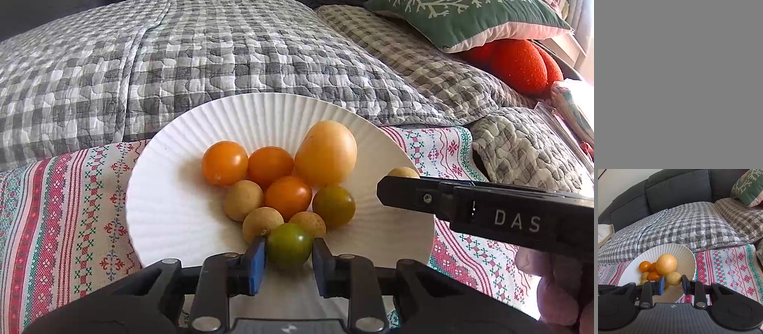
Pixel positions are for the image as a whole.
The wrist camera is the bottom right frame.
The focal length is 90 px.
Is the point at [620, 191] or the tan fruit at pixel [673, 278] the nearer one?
the tan fruit at pixel [673, 278]
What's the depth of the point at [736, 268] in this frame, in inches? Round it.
7 inches
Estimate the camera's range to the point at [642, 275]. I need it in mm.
228 millimetres
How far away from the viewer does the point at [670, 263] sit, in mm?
196 millimetres
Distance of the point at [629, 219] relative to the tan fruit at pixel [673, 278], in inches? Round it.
37 inches
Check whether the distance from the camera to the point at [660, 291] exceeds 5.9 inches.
nope
